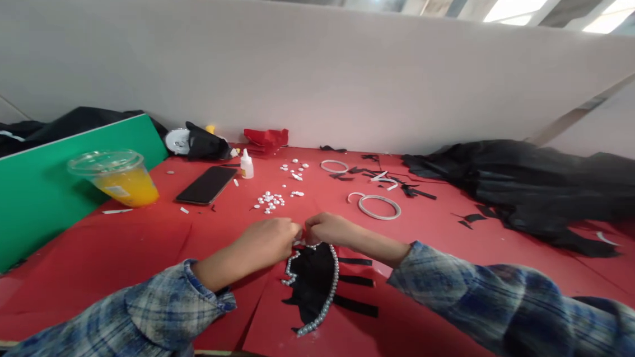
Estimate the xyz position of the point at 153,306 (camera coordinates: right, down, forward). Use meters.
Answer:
(-0.143, 0.148, 0.125)

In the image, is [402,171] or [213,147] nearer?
[213,147]

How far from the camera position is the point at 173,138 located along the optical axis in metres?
0.442

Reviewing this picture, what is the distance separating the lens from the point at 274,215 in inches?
13.19

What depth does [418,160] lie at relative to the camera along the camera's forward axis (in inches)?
26.17

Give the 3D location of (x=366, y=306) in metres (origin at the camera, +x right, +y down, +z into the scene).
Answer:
(0.061, 0.213, 0.220)

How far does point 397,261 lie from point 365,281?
0.094m

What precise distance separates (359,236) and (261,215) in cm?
19.2

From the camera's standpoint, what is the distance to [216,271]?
0.159 metres

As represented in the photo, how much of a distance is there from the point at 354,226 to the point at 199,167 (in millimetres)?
428

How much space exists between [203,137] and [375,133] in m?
0.587

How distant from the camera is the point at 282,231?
211 mm

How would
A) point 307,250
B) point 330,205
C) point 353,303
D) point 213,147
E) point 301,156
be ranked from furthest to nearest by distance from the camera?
1. point 301,156
2. point 213,147
3. point 330,205
4. point 307,250
5. point 353,303

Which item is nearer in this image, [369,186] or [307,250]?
[307,250]

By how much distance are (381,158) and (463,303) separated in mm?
555

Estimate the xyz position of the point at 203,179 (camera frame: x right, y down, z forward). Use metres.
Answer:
(-0.284, 0.004, 0.404)

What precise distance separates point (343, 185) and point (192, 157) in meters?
0.431

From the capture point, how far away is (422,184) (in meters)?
0.535

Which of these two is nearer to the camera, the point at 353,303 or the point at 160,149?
the point at 353,303

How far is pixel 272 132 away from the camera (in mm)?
564

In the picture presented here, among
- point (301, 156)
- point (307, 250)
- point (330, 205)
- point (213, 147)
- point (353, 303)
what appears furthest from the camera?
point (301, 156)

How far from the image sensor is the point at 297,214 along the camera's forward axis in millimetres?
345

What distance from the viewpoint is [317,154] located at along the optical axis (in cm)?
62.6
